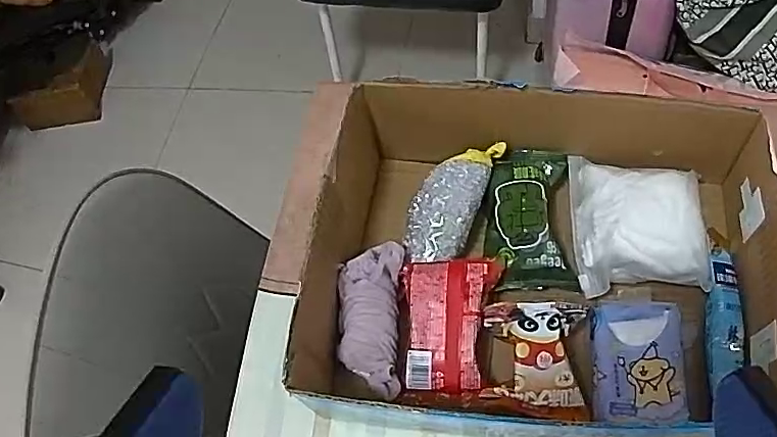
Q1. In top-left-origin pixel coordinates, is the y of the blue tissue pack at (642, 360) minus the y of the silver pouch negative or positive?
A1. positive

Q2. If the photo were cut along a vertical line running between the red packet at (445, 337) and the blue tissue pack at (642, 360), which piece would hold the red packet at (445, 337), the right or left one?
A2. left

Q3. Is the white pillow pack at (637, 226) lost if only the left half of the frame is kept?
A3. yes

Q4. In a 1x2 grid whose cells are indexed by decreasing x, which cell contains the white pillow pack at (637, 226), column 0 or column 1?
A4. column 0

